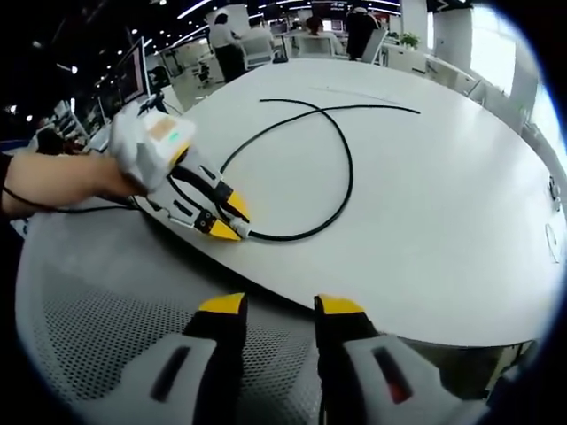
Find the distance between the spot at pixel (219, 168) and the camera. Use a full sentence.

From the viewpoint of this photo, the spot at pixel (219, 168) is 345 millimetres away.

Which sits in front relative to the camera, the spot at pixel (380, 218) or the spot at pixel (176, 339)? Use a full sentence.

In this photo, of the spot at pixel (380, 218) and the spot at pixel (176, 339), the one closer to the camera is the spot at pixel (176, 339).

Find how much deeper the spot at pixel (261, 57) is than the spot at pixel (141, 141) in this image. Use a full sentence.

The distance from the camera to the spot at pixel (261, 57) minus the distance to the spot at pixel (141, 141) comes out to 2004 millimetres.

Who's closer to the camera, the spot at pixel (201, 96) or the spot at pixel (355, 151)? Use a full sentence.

Between the spot at pixel (355, 151) and the spot at pixel (201, 96), the nearer to the camera turns out to be the spot at pixel (355, 151).

